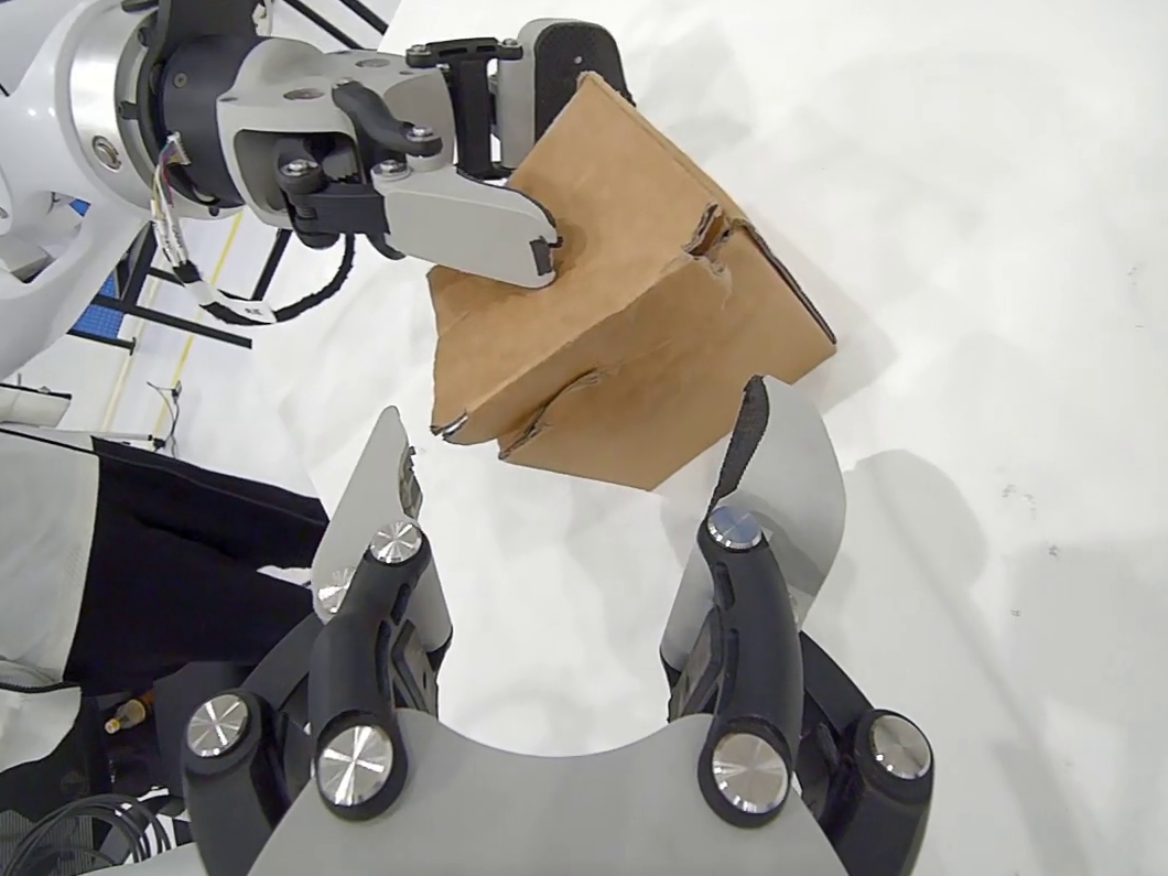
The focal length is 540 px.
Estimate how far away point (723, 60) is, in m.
0.214
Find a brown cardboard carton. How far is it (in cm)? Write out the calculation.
Location: (628, 336)
Opposite edges: (456, 445), (725, 192)
Size in pixels = sqrt((725 - 456)^2 + (445 - 192)^2) = 369 px
True size: about 8.9 cm
Depth = focal length * true size / size in pixels = 540 * 8.9 / 369 = 13.0 cm
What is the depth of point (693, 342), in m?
0.134
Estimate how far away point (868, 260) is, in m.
0.163
